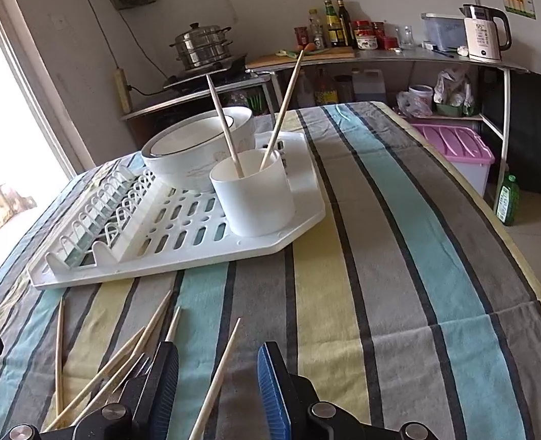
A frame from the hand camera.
Input: Now determine: point <31, 114> or point <398, 66>, which is farther from the camera?
Output: Point <398, 66>
Input: I need to know which is nearer the camera, point <443, 287> or point <183, 178>.
Output: Point <443, 287>
Input: How much further away from here is point <13, 163> than point <206, 67>? Roughly is fine.
Output: 2 ft
Input: What is the direct line distance between point <398, 66> and point <206, 67>? Roughly is fine.
Output: 3 ft
